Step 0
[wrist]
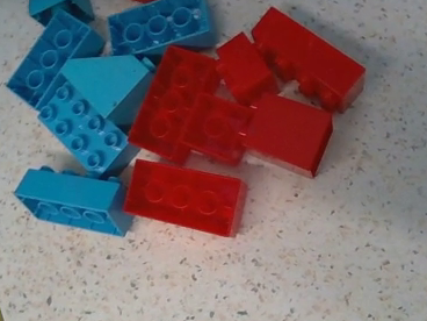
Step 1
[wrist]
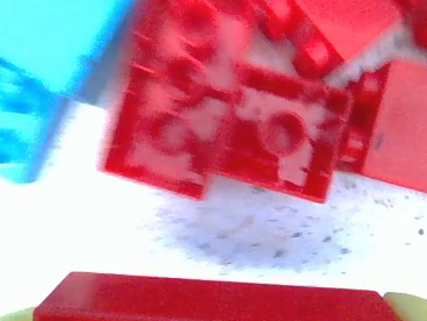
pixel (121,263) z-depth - 0.150 metres
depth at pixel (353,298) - 0.079 metres
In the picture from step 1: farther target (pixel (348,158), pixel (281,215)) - pixel (281,215)
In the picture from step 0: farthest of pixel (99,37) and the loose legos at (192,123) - pixel (99,37)
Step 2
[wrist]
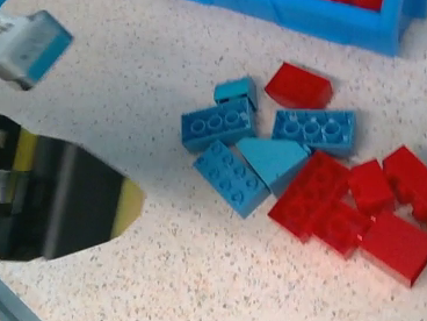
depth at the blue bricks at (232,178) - 0.369 metres
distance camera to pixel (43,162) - 0.223 metres
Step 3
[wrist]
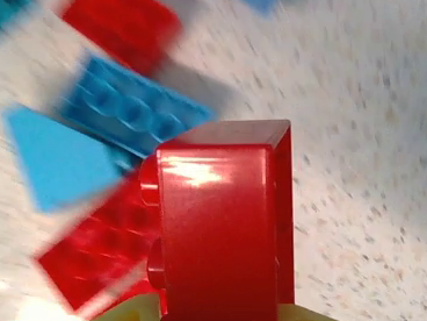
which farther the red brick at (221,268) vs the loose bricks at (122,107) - the loose bricks
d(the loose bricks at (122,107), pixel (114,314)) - 0.130 metres
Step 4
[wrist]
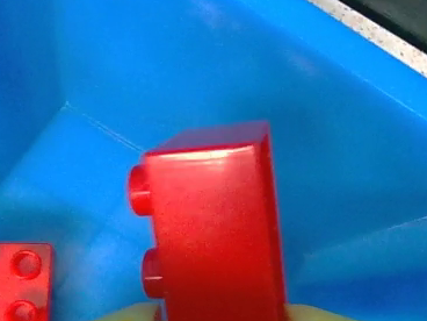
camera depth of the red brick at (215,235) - 0.078 metres
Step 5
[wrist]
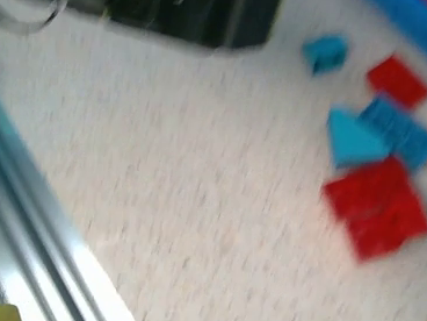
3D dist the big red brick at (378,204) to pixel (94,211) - 0.242 metres
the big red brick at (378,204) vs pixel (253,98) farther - pixel (253,98)
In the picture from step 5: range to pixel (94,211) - 0.408 metres
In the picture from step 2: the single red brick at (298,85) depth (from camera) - 0.382 metres
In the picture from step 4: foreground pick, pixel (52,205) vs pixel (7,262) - pixel (7,262)
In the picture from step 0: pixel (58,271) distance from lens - 0.289 metres
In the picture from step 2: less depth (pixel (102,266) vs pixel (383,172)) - pixel (383,172)
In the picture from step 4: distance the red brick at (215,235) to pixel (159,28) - 0.065 metres
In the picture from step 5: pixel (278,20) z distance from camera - 0.451 metres
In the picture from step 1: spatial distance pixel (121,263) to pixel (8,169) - 0.046 metres
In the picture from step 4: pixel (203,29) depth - 0.113 metres
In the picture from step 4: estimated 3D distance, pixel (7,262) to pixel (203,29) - 0.102 metres
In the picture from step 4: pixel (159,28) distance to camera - 0.119 metres
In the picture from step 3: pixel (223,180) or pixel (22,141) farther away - pixel (22,141)
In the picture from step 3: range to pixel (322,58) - 0.213 metres
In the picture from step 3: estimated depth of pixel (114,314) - 0.083 metres
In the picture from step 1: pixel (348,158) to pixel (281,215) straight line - 0.034 metres
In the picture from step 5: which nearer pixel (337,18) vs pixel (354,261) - pixel (354,261)
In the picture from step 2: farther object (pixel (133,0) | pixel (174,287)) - pixel (133,0)
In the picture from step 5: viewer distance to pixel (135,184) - 0.412 metres
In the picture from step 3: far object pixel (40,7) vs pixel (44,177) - pixel (40,7)
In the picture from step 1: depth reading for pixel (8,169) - 0.133 metres
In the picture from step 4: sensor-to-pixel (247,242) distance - 0.078 metres
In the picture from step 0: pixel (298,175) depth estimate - 0.260 metres
